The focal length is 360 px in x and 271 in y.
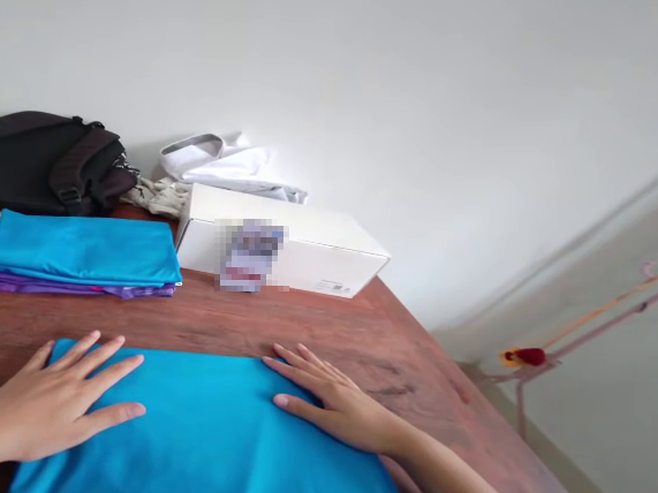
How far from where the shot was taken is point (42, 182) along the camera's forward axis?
52.1 centimetres

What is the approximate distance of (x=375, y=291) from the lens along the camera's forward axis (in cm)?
79.7

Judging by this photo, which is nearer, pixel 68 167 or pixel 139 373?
pixel 139 373

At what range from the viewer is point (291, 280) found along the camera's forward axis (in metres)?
0.626

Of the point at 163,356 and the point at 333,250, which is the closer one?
the point at 163,356

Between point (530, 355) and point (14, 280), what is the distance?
165.5cm

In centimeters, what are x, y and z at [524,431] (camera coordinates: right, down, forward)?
(65.6, 89.2, 165.4)

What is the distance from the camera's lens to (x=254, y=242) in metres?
0.548

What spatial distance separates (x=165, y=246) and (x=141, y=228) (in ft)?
0.225

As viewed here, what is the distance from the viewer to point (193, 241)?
1.790 feet

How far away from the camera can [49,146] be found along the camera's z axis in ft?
1.847

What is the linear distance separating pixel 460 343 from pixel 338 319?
4.530ft

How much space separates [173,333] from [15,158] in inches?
21.10

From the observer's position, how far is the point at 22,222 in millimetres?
359

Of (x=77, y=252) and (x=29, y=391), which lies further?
(x=77, y=252)

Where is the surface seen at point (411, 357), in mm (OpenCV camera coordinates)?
(113, 220, 620)

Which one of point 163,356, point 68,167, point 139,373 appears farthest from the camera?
point 68,167

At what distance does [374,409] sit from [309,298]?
0.918 feet

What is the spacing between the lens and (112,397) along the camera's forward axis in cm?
28.7

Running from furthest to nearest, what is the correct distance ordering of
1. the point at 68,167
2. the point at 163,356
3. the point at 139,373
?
the point at 68,167
the point at 163,356
the point at 139,373

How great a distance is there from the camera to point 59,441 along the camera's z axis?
22.0 centimetres

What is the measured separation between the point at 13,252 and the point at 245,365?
32.9 centimetres

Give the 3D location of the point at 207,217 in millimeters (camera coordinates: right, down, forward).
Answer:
(-181, -61, 540)
